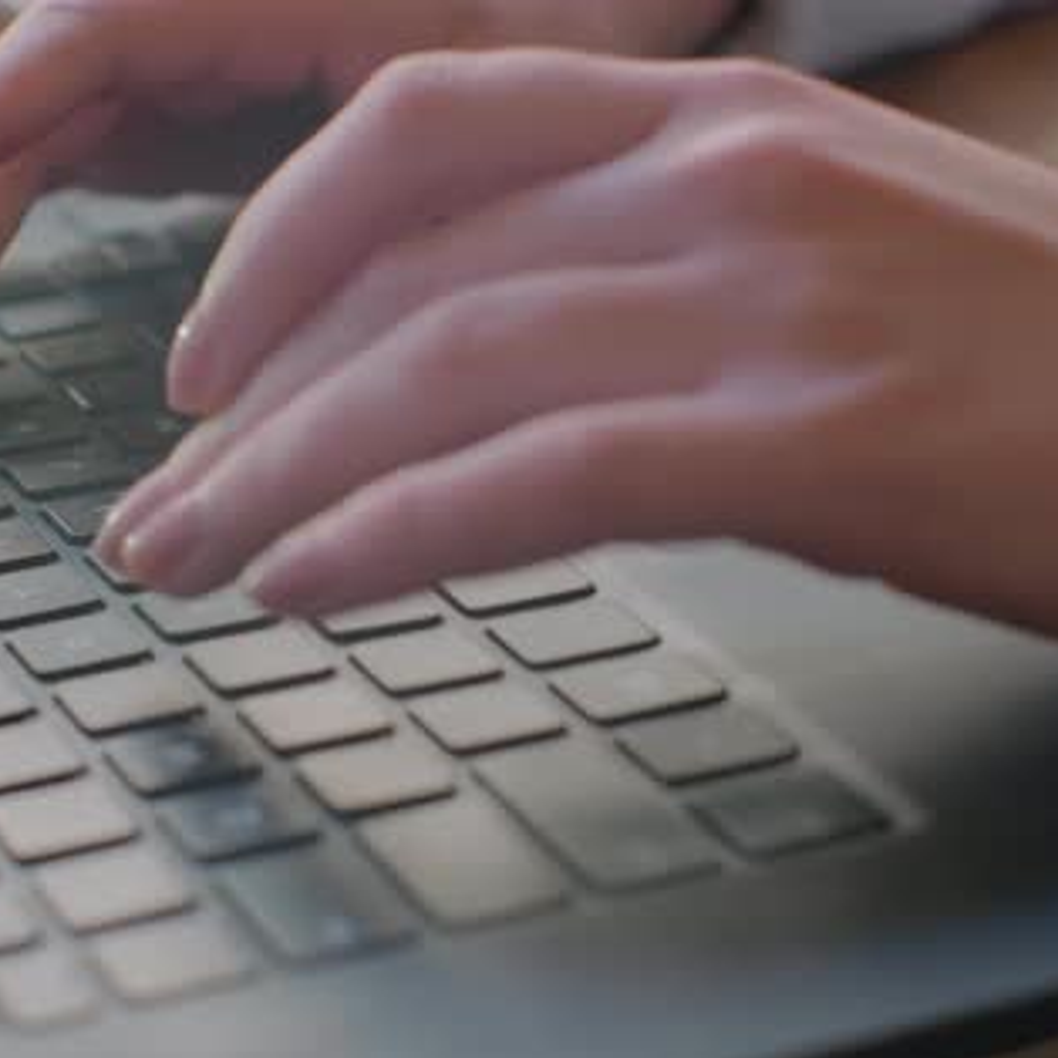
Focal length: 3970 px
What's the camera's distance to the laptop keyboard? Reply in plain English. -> I'd say 0.547 metres.
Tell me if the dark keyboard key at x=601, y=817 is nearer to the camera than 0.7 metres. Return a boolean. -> true
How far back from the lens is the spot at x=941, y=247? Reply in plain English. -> I'd estimate 0.549 metres.
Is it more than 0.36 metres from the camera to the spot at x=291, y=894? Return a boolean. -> true
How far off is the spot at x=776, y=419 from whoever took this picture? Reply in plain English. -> Depth: 0.527 metres.
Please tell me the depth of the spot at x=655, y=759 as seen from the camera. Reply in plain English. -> That's 0.528 metres.
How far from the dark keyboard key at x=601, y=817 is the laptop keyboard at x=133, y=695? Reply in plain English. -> roughly 0.072 metres
